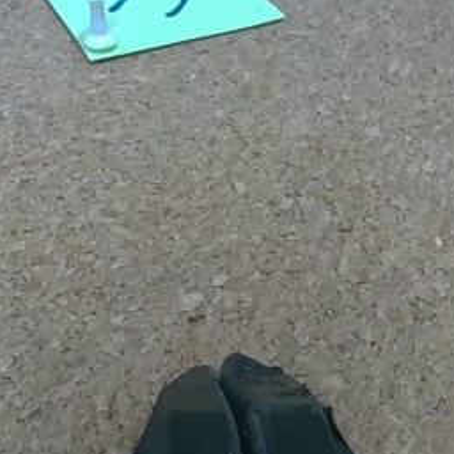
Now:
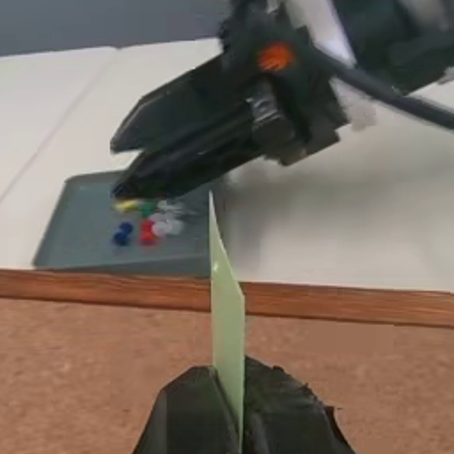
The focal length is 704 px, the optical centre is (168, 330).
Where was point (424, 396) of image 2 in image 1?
out of view
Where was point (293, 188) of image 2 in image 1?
out of view
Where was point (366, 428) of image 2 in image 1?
out of view
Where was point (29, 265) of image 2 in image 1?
out of view
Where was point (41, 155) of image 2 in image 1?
out of view
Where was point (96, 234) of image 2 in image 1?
out of view
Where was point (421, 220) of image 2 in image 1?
out of view
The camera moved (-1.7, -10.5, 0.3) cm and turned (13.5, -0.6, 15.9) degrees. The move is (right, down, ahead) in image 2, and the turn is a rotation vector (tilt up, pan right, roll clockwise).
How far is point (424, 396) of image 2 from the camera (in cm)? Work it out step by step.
In image 1: out of view, so can't triangulate
Estimated depth ~ 22.1 cm
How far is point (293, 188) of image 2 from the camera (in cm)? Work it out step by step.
In image 1: out of view, so can't triangulate
Estimated depth ~ 34.7 cm
